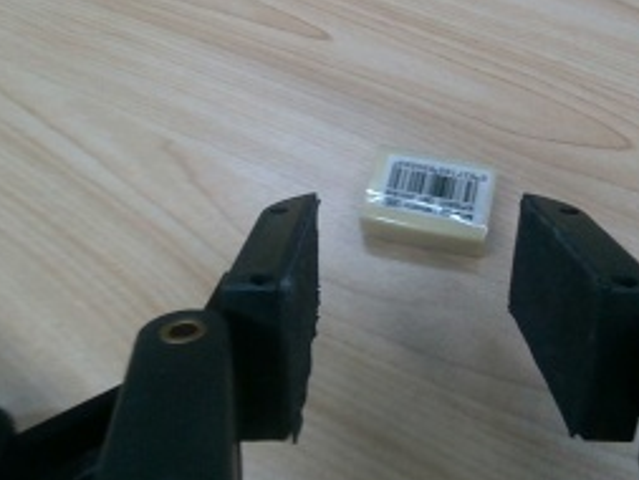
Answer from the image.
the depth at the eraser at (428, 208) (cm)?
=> 13.6 cm
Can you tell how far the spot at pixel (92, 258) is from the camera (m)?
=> 0.159 m
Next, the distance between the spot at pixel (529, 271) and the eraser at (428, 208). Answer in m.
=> 0.042 m
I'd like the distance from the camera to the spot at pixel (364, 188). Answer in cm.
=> 15.5 cm
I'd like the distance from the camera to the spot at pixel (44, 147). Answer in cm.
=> 17.7 cm
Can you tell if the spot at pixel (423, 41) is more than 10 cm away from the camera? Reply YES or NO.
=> YES
